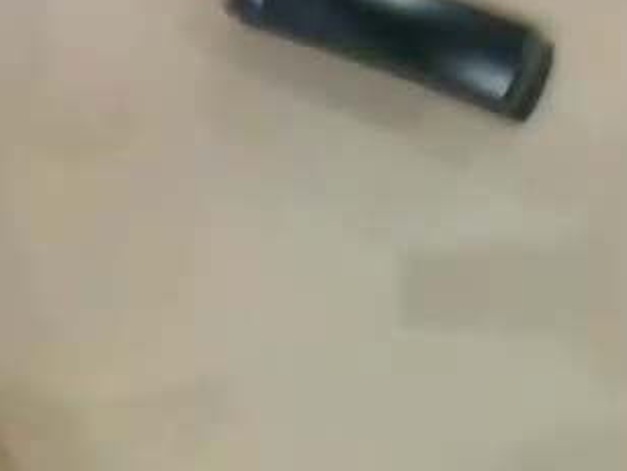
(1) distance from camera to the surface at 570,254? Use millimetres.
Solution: 274 mm
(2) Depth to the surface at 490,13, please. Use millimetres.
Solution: 223 mm
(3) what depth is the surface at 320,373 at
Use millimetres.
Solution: 305 mm
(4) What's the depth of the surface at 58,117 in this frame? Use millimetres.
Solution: 319 mm
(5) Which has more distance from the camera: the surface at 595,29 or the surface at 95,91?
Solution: the surface at 95,91
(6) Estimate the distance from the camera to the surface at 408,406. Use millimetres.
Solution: 298 mm
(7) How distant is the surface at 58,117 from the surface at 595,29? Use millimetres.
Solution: 228 mm
